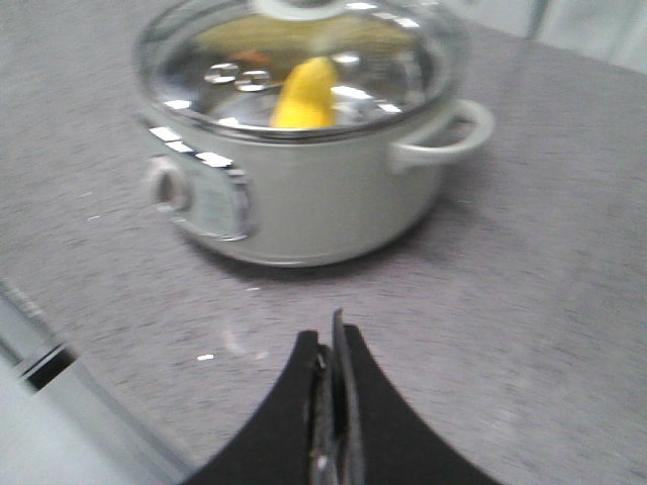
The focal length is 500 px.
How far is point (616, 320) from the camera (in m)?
0.366
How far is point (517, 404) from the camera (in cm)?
32.2
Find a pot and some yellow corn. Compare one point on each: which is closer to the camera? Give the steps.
Pot: at (270, 192), depth ~ 31.5 cm
Yellow corn: at (304, 106), depth ~ 39.1 cm
Comparison: 31.5 < 39.1
Closer: pot
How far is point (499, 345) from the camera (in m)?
0.352
